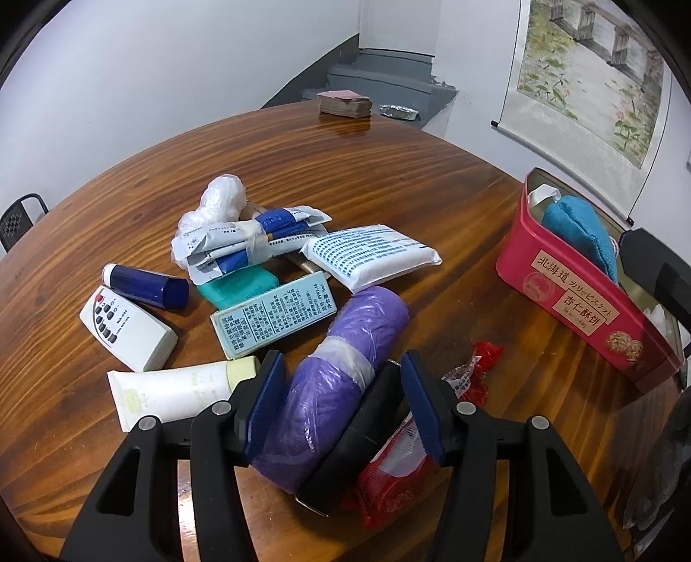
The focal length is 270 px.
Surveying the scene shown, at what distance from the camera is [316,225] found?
17.4 centimetres

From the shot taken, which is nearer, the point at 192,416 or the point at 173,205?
the point at 192,416

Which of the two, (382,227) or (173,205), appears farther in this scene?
(173,205)

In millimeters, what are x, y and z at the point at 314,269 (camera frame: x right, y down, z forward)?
(-18, -13, 177)

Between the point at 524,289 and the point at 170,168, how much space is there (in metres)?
0.462

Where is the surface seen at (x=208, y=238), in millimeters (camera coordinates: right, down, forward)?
(-74, -28, 133)

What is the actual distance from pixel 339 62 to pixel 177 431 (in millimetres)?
2149

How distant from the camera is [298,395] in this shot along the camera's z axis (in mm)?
97

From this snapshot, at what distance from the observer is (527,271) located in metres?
0.166

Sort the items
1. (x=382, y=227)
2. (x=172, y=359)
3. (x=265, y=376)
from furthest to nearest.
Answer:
(x=382, y=227)
(x=172, y=359)
(x=265, y=376)

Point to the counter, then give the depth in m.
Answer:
(389, 173), 0.288 m

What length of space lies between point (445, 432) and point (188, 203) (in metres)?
0.297

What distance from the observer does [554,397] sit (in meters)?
0.124

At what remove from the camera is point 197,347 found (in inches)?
5.67

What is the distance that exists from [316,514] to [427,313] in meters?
0.136

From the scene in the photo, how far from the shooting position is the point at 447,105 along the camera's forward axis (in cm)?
105.3

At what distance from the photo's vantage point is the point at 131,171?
1.058 feet

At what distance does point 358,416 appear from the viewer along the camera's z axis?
9.9 centimetres
